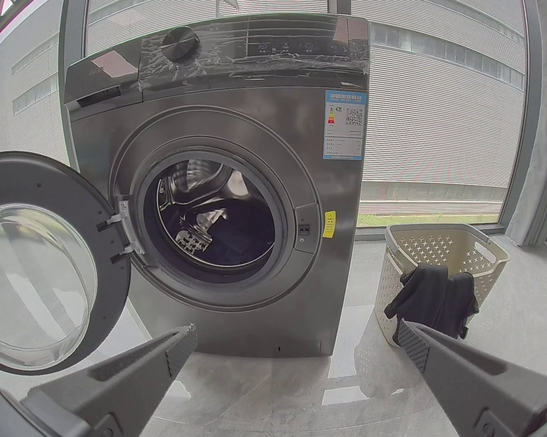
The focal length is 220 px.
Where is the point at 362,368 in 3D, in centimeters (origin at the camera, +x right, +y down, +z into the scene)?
(26.4, 46.5, 54.4)

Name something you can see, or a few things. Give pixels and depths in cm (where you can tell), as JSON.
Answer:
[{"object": "grey washing machine", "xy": [227, 115], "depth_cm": 32.5}, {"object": "drum", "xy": [235, 220]}, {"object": "beige laundry basket", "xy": [477, 245], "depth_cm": 56.4}]

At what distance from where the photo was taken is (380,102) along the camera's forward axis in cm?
96.7

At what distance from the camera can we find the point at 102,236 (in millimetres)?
372

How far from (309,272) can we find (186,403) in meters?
0.53

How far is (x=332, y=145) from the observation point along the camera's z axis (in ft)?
1.08

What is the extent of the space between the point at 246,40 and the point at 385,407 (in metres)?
0.87

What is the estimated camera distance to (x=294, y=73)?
0.28 m

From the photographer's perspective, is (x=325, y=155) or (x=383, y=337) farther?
(x=383, y=337)

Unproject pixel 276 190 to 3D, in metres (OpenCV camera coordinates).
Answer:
(0.004, -0.050, 0.382)

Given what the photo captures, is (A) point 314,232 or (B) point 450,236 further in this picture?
(B) point 450,236

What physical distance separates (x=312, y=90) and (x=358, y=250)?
1.01m

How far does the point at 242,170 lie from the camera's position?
36.2cm

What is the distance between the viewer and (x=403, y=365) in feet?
1.72

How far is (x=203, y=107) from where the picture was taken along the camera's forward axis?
320mm

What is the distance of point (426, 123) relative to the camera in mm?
985

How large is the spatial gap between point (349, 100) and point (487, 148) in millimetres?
1496
